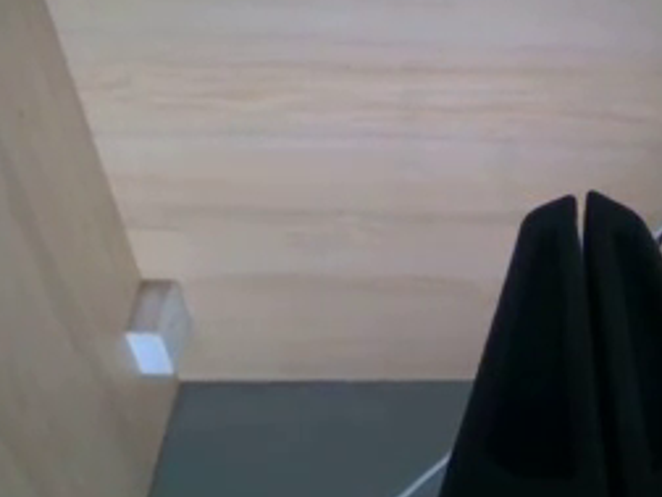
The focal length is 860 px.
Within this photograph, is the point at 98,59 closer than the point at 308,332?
Yes

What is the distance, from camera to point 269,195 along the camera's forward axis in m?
0.951

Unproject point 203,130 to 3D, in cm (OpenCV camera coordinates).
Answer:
(-11.8, -11.3, 89.9)

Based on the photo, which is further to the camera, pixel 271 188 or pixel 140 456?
pixel 140 456

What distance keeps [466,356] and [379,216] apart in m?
0.257

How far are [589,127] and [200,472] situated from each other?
61.2 cm

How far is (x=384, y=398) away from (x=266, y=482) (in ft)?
0.571

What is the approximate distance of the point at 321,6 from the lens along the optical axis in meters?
0.789

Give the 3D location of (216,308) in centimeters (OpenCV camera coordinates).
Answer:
(-12.8, 7.3, 108.3)

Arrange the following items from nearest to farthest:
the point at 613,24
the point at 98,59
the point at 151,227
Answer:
the point at 613,24 < the point at 98,59 < the point at 151,227

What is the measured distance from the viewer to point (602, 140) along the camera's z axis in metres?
0.853

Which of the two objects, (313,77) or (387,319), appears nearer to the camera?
(313,77)

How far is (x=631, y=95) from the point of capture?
2.667 ft

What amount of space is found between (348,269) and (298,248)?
0.204 feet

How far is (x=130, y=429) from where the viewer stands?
102.4 cm

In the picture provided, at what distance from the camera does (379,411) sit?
3.675ft

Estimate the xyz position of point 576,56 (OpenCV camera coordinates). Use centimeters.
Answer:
(22.5, -17.7, 79.0)

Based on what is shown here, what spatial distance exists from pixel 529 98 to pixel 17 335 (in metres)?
0.490

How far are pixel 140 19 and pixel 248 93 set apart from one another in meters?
0.110

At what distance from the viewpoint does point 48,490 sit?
848 millimetres

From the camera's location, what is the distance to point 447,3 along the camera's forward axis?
2.529 feet

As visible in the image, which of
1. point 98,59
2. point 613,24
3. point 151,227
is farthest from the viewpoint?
point 151,227

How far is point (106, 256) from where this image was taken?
94.9 centimetres
